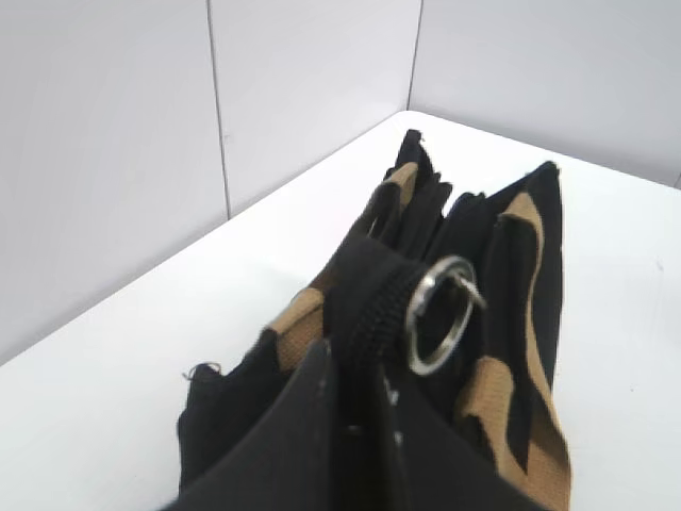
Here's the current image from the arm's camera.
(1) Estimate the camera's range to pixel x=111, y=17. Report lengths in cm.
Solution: 37.9 centimeters
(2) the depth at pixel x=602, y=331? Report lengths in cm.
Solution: 38.2 centimeters
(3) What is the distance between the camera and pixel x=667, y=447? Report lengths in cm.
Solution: 31.2 centimeters
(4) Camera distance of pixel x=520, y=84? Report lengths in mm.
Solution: 739 millimeters
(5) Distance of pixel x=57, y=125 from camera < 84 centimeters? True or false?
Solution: true
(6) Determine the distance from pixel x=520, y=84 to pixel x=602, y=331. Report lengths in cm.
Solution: 46.0 centimeters
